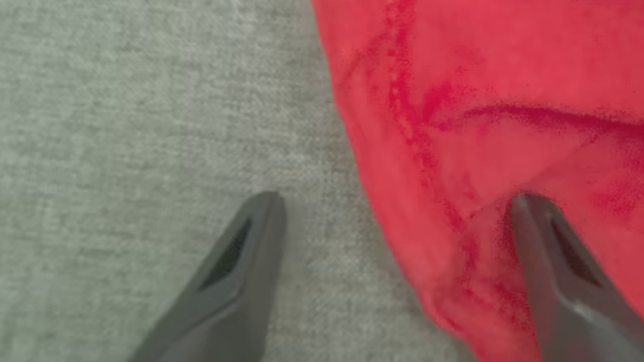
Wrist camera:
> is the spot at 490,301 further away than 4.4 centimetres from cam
yes
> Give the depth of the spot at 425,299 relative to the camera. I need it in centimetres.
9.1 centimetres
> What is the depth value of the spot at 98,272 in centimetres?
9.3 centimetres
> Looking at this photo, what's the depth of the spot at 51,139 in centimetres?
10.0 centimetres
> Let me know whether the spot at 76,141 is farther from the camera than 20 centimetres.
no
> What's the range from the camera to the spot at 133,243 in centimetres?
9.5 centimetres
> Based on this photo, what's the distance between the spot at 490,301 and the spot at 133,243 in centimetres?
5.9 centimetres
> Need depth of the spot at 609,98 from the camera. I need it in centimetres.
9.2 centimetres
